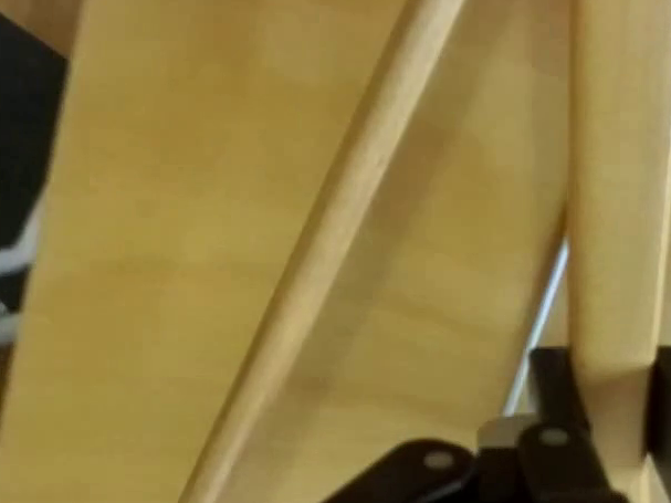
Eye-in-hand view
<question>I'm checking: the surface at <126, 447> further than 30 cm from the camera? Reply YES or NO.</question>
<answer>NO</answer>
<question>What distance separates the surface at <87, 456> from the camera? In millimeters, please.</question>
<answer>About 202 mm.</answer>
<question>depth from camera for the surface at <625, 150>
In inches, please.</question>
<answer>Maybe 5.6 in.</answer>
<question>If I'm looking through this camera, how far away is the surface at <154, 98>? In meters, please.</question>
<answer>About 0.190 m from the camera.</answer>
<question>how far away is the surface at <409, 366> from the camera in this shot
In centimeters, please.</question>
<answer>18.4 cm, roughly.</answer>
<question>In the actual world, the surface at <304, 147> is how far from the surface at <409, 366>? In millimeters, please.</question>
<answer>Approximately 54 mm.</answer>
